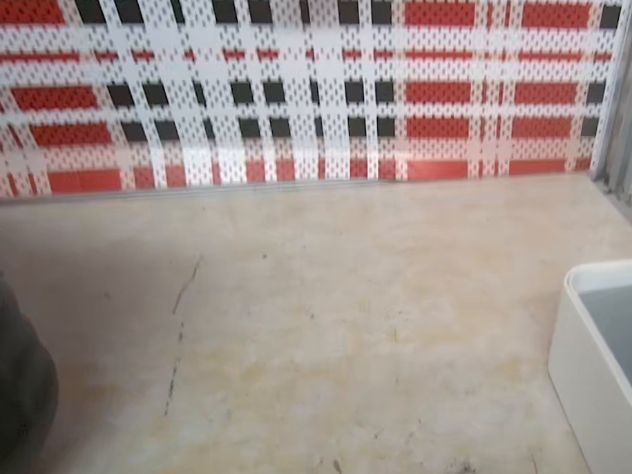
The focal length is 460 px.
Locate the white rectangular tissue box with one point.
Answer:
[584, 387]

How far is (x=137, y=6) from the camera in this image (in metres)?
0.469

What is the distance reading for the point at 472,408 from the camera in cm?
24.1

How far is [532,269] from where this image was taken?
0.347 m

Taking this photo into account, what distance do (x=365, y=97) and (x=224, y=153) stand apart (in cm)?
15.3

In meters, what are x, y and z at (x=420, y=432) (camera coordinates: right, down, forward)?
(0.056, 0.097, 0.235)

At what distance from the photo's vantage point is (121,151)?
53.1 centimetres

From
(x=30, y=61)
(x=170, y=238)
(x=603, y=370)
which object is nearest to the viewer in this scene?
(x=603, y=370)

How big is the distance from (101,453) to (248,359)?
0.083 metres

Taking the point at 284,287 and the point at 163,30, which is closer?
the point at 284,287

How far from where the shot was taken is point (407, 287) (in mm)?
342

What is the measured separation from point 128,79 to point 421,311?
0.348 m

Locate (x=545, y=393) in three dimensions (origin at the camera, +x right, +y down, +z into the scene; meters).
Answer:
(0.132, 0.084, 0.240)

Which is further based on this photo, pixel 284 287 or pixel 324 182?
pixel 324 182

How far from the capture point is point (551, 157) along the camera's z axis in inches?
19.35

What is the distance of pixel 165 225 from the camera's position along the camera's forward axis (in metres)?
0.467

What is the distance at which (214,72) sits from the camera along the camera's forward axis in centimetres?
48.9

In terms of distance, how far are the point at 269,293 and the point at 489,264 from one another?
0.565 ft
